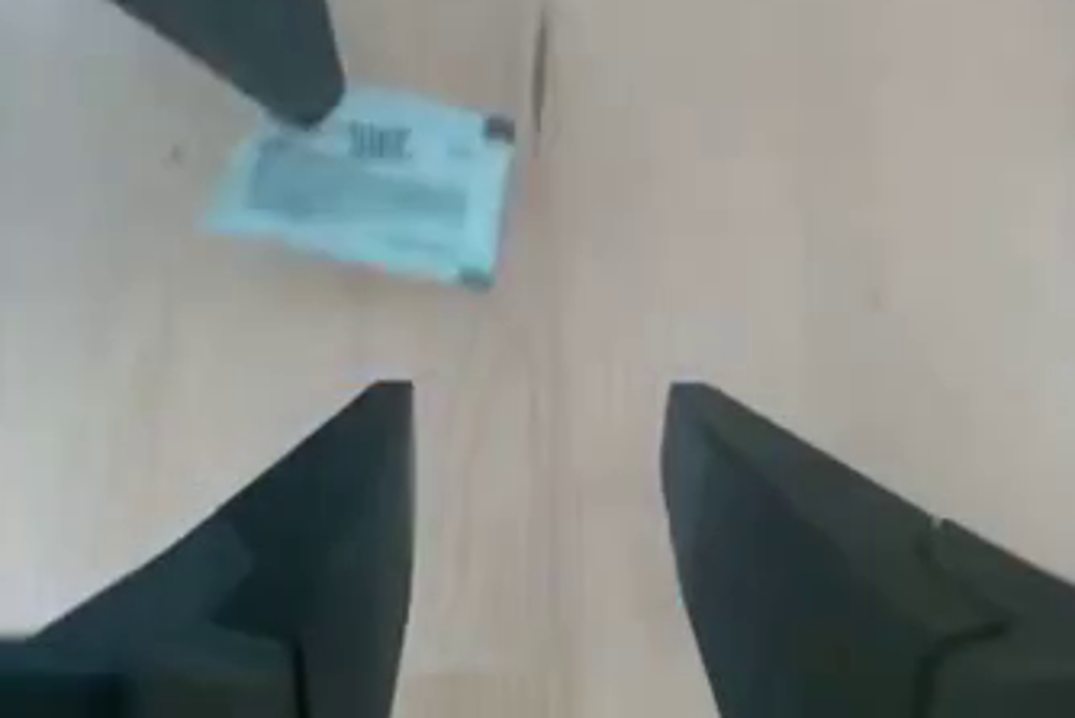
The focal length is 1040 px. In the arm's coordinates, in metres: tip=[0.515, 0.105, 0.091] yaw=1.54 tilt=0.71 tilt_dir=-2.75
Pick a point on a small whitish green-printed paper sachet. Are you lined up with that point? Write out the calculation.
Small whitish green-printed paper sachet: pixel (378, 191)
Spot straight below the gripper: (659, 492)
Offset right in the image ~ -0.051 m
Offset up in the image ~ 0.059 m
Image right, in the arm's axes = (cos(yaw), sin(yaw)) = (cos(1.54), sin(1.54)) = (0.031, 1.000)
Image up, in the arm's axes = (-sin(yaw), cos(yaw)) = (-1.000, 0.031)
Move = offset right * image right + offset up * image up = -0.051 * (0.031, 1.000) + 0.059 * (-1.000, 0.031) = (-0.061, -0.049) m
New position = tip + move = (0.515, 0.105) + (-0.061, -0.049) = (0.454, 0.056) m
Length of the move = sqrt((-0.061)**2 + (-0.049)**2) = 0.078 m
Lined up (within 0.02 m)? 0.078 >= 0.02, so no
